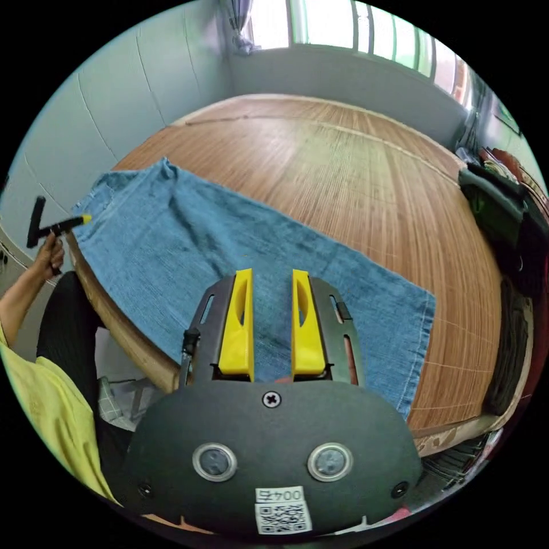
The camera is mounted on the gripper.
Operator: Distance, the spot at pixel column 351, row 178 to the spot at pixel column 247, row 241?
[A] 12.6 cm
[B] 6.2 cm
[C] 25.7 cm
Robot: [C] 25.7 cm
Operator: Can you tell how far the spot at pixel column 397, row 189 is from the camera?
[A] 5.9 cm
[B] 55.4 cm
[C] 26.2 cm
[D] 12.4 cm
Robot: [C] 26.2 cm
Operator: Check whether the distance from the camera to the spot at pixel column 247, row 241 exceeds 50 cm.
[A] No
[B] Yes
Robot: [A] No
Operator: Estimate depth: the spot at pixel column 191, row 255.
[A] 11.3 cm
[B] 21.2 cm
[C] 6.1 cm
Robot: [B] 21.2 cm
